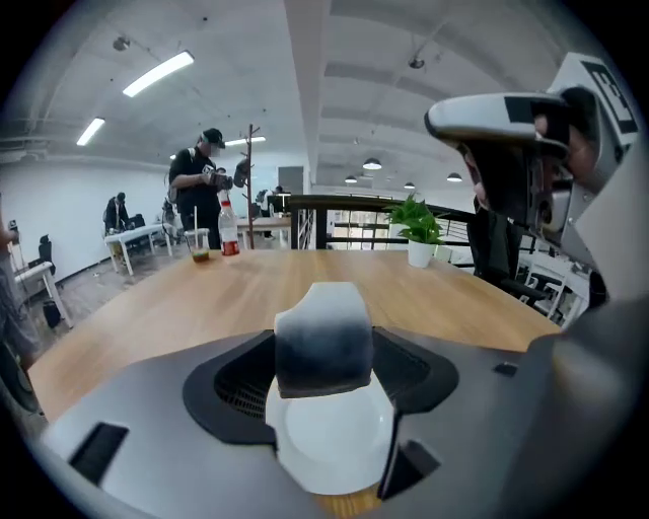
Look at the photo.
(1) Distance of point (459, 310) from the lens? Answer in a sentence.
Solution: Seen from the camera, point (459, 310) lies at a depth of 27 cm.
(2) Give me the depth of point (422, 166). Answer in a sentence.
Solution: Along the camera's viewing axis, point (422, 166) is 565 cm out.
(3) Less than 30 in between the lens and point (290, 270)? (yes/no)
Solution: yes
